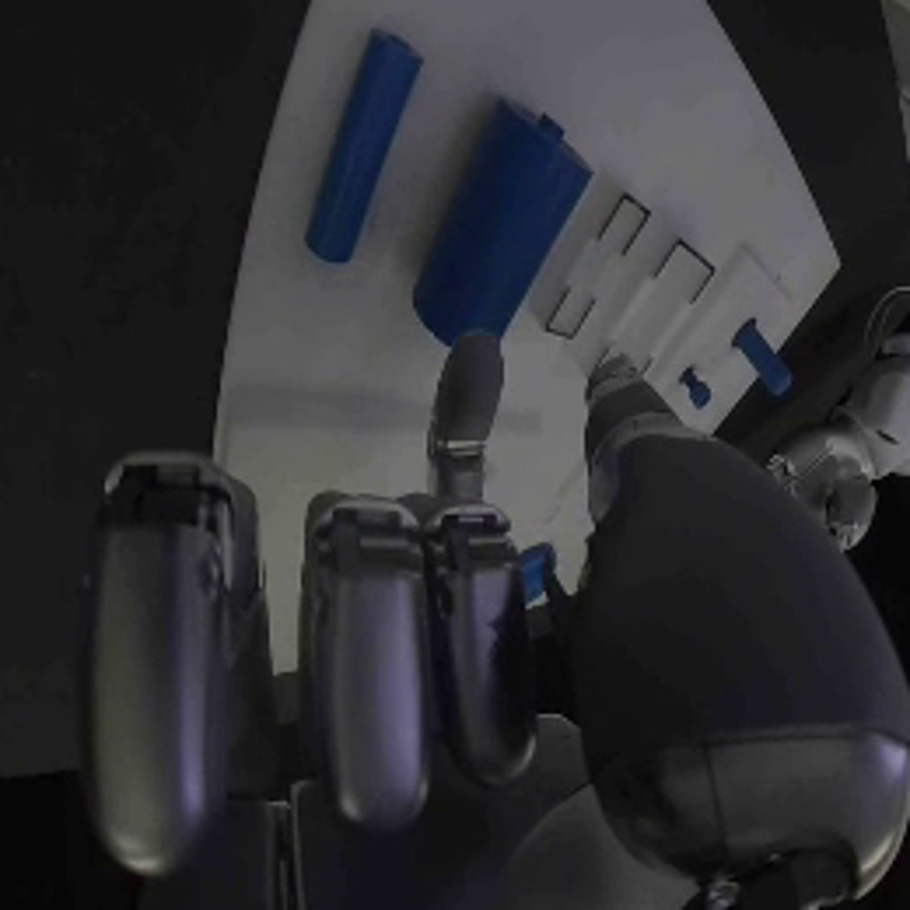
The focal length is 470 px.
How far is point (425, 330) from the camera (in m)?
0.169
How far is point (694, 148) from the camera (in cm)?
16.7
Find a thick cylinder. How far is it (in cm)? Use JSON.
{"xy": [498, 208], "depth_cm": 12.5}
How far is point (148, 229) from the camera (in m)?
0.095
